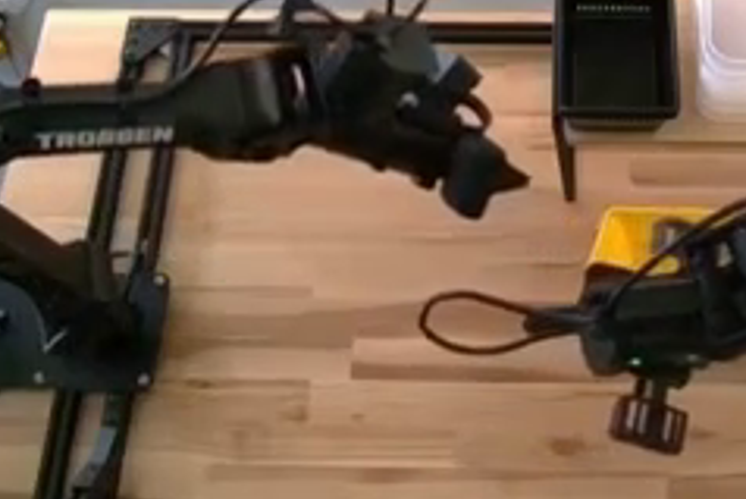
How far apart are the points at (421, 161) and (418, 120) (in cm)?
3.5
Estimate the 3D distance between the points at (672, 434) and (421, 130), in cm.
31.7
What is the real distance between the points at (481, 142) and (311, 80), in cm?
14.0
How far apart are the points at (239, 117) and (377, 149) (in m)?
0.123
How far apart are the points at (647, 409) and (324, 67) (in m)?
0.355
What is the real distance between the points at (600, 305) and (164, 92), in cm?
35.5
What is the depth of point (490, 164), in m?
0.795
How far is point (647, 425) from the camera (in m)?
0.733
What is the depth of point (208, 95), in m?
0.739
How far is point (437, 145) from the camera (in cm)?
84.1
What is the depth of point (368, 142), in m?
0.813
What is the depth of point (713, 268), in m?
0.645
